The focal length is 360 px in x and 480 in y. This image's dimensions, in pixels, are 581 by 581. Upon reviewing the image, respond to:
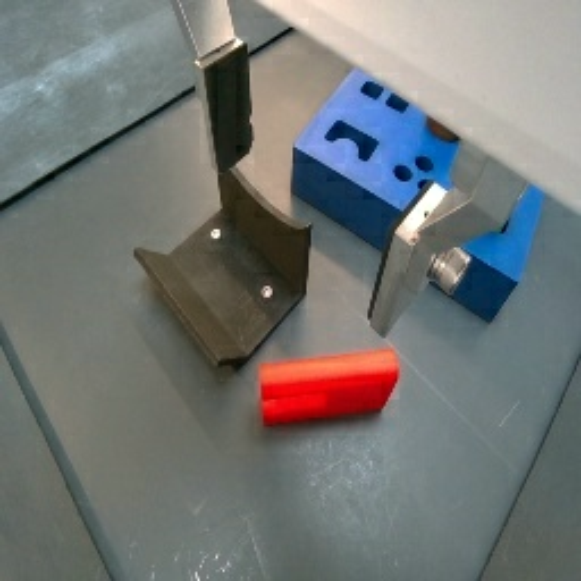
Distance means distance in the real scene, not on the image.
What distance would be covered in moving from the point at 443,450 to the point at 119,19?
507 mm

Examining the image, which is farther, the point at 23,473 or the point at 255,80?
the point at 255,80

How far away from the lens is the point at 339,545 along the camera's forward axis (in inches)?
9.86

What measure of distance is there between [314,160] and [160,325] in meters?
0.193

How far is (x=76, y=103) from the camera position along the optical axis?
1.358 feet

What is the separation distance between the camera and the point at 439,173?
1.145ft

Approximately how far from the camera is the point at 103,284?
0.344 m

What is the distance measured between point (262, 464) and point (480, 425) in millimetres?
180

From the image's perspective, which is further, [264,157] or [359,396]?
[264,157]

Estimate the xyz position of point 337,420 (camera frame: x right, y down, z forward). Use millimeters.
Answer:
(43, 80, 290)

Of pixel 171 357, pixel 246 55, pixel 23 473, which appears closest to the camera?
pixel 246 55

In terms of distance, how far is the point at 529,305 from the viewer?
343 mm

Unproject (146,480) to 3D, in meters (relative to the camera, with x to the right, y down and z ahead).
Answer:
(-0.105, 0.108, 0.268)

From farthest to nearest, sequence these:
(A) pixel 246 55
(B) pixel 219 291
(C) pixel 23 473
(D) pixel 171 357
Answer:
(B) pixel 219 291, (D) pixel 171 357, (C) pixel 23 473, (A) pixel 246 55

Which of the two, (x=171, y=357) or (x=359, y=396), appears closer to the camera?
(x=359, y=396)

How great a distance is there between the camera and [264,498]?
0.865 feet

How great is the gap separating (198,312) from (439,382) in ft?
0.701

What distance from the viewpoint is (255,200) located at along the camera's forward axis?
32.1cm

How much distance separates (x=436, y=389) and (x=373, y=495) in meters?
0.091

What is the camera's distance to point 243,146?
0.174 m

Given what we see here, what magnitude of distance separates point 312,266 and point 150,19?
331 mm

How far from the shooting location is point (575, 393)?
0.952ft

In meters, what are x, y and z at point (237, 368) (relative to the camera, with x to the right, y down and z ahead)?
(-0.041, 0.051, 0.309)
